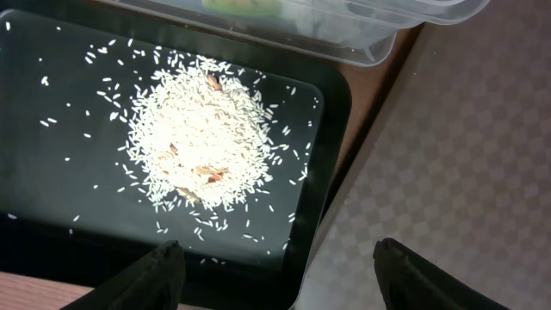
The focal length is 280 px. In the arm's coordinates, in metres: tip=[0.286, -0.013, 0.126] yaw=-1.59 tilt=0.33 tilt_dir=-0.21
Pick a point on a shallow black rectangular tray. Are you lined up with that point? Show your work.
Shallow black rectangular tray: at (79, 258)
Going straight down, the gripper lands at: (265, 175)
Offset right in the picture ≈ -0.148 m
Offset up in the picture ≈ -0.066 m
Picture right, in the arm's axes = (cos(yaw), sin(yaw)) = (cos(-1.59), sin(-1.59)) = (-0.019, -1.000)
Picture up, in the arm's axes = (-sin(yaw), cos(yaw)) = (1.000, -0.019)
Move = offset right × picture right + offset up × picture up = -0.148 × (-0.019, -1.000) + (-0.066) × (1.000, -0.019) = (-0.063, 0.149) m
Goal = tip + move = (0.286, -0.013) + (-0.063, 0.149) = (0.223, 0.136) m
Length of the move = √((-0.063)² + 0.149²) = 0.162 m
Lined up (within 0.02 m)? 0.162 ≥ 0.02, so no
